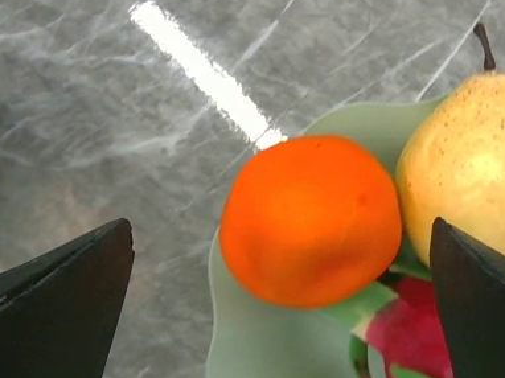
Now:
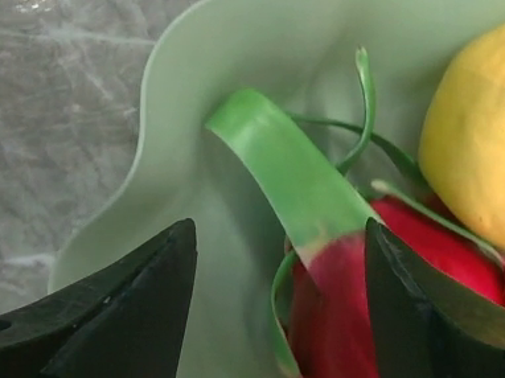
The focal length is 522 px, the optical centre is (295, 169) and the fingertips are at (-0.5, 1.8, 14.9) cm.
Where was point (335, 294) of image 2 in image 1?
[388, 350]
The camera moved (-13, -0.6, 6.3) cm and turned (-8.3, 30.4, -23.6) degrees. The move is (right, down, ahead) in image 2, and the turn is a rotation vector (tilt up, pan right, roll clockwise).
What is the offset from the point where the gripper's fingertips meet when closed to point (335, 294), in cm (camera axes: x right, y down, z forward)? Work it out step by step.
In image 1: (388, 350)
Lens distortion: small
With the camera's turn undone = (388, 350) rotated by (8.3, -30.4, 23.6) degrees = (41, 244)
Shift in x = 41 - 335 = -294 px
Pixels from centre = 41 - 295 = -254 px
Depth = (focal length * move right - pixels from centre * move ahead) / shift = (522 * (-13) - (-254) * 6.3) / (-294) = (-6786 - (-1600.2)) / (-294) = -5185.8 / (-294) = 17.6 cm
Right of the camera = (x - centre x) * depth / focal length = (335 - 295) * 17.6 / 522 = 1.3 cm
Down from the camera = (y - centre y) * depth / focal length = (294 - 169) * 17.6 / 522 = 4.2 cm
From the fingertips = (right, down, depth) - fingertips = (1.3, 4.2, 17.6) - (-0.5, 1.8, 14.9) = (1.8, 2.4, 2.7) cm
If I closed now, would that point be between the fingertips? no
